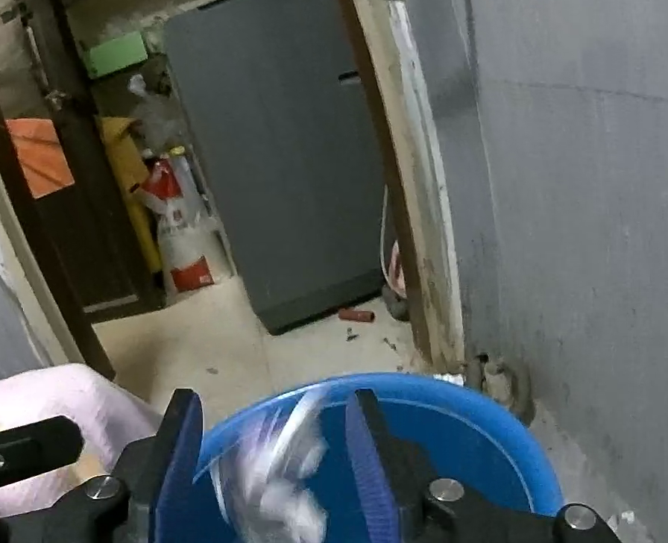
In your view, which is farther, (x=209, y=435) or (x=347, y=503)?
(x=347, y=503)

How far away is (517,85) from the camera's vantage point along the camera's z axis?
587mm

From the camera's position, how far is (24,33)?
1.113 meters

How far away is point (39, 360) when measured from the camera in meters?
0.694

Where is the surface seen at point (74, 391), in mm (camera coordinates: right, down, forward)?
(-176, 83, 270)

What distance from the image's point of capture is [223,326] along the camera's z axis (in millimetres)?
1347

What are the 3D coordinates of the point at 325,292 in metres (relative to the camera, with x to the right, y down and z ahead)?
(-0.023, 0.056, 1.218)

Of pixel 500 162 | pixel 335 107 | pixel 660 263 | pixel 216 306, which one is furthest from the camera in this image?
pixel 216 306

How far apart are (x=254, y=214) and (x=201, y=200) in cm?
60.2

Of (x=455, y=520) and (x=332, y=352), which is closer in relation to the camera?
(x=455, y=520)

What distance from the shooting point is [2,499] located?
169 mm

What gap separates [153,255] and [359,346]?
89.2 cm

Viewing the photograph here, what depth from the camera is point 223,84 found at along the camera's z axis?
0.947 m

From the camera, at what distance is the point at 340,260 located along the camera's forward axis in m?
1.191

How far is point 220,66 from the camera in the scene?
93.1 cm

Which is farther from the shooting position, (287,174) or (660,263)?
(287,174)

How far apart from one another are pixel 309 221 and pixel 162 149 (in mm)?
795

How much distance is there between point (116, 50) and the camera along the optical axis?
1.470 metres

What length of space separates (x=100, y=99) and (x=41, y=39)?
0.356 metres

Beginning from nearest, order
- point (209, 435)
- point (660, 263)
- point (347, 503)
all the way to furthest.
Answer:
1. point (209, 435)
2. point (347, 503)
3. point (660, 263)

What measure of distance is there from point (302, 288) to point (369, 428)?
109.6cm

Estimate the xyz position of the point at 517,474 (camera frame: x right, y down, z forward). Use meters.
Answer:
(0.111, 0.116, 0.235)

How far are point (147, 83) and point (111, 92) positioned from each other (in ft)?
0.516
